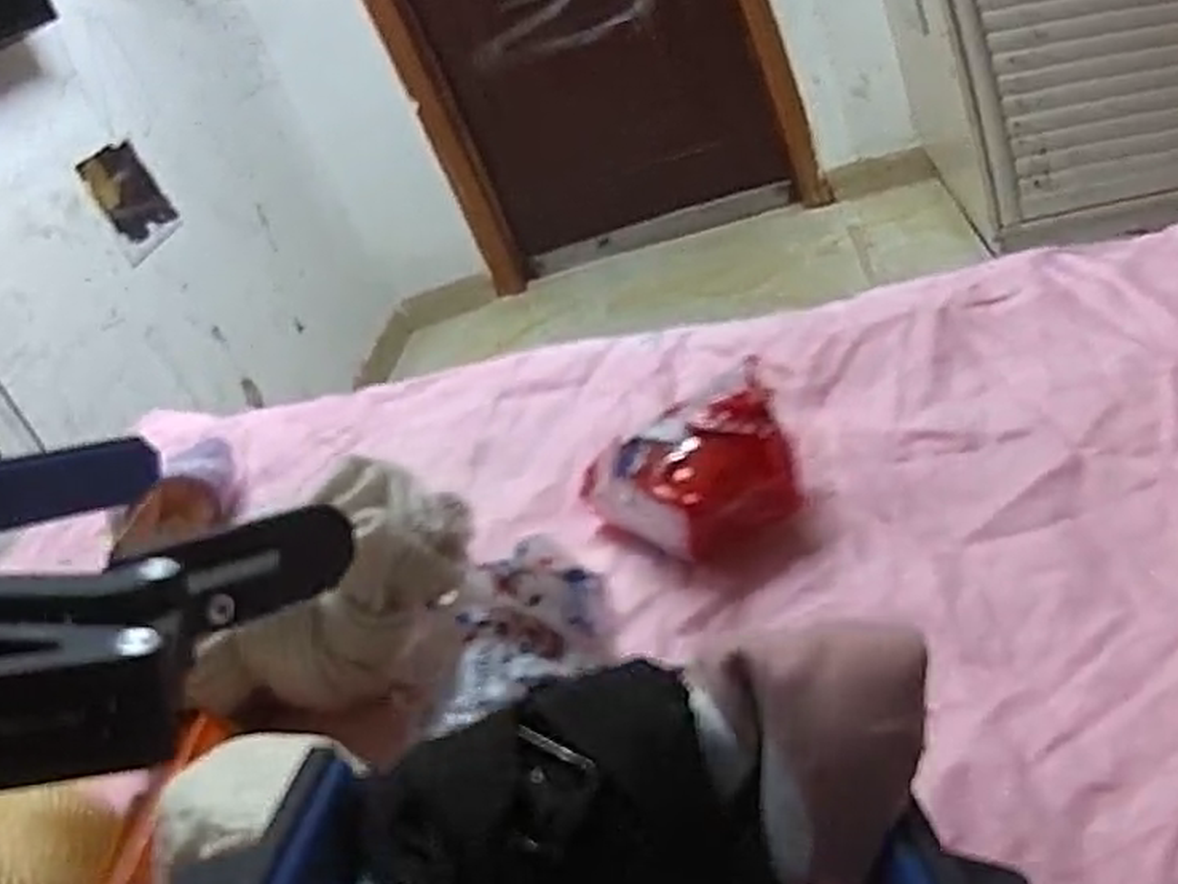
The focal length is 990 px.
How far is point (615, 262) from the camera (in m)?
2.470
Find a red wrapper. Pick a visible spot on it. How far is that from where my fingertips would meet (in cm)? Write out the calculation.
Where the fingertips would meet: at (606, 812), depth ≈ 12.9 cm
Red wrapper: at (703, 481), depth ≈ 24.4 cm
Forward = object depth − fingertip depth = 24.4 − 12.9 = 11.5 cm
Right of the fingertips ≈ 2.5 cm
Down from the fingertips ≈ -5.2 cm
Total distance = √(forward² + right² + down²) = √(11.5² + 2.5² + (-5.2)²) = 12.9 cm
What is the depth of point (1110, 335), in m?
0.255
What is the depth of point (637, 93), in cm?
224.4
